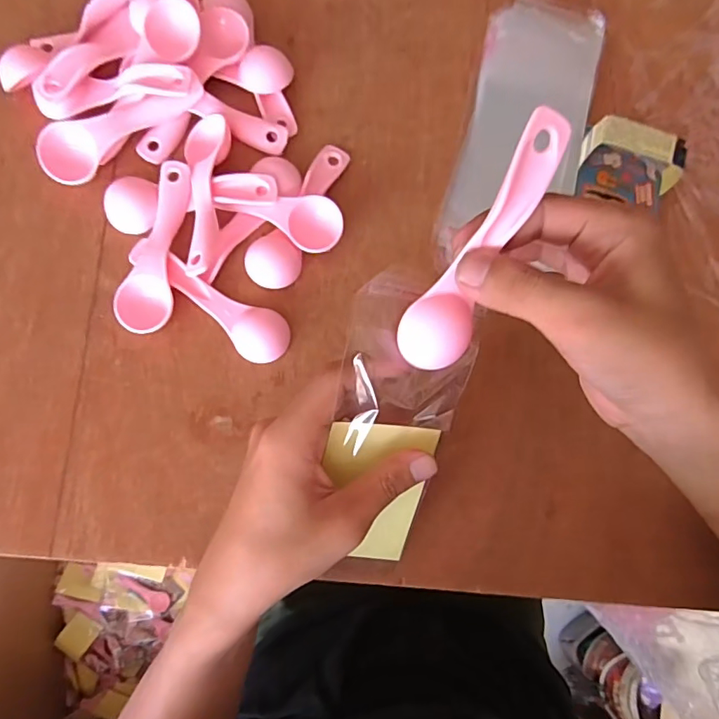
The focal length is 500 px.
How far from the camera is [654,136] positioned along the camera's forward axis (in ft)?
1.181

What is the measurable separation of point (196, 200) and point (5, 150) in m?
0.137

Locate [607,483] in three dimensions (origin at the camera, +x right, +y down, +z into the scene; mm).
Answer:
(172, 88, 329)

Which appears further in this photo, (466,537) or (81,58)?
(81,58)

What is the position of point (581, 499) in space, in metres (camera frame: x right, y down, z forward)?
(0.152, 0.098, 0.324)

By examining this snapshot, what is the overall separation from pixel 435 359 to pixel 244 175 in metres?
0.197

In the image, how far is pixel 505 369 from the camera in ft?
1.114

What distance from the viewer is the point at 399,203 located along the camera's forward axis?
37.7 centimetres

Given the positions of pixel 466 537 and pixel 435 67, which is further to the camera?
pixel 435 67

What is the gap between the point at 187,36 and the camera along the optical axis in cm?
37.0

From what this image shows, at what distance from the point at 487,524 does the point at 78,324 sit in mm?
295

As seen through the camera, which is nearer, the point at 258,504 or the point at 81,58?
the point at 258,504

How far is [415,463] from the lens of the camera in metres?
0.244

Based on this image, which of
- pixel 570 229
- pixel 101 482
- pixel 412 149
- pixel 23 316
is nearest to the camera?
pixel 570 229

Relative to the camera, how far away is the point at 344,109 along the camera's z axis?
400mm

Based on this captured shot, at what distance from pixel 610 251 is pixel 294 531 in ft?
0.598

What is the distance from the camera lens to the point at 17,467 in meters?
0.310

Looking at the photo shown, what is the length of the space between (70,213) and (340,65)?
0.216 m

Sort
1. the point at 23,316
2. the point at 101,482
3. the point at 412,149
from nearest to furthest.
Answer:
the point at 101,482 → the point at 23,316 → the point at 412,149

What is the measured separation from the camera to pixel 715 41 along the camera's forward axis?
0.430 m

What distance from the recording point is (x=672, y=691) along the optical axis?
50.6 cm

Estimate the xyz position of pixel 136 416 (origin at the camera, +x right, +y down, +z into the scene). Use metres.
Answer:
(-0.141, 0.040, 0.324)
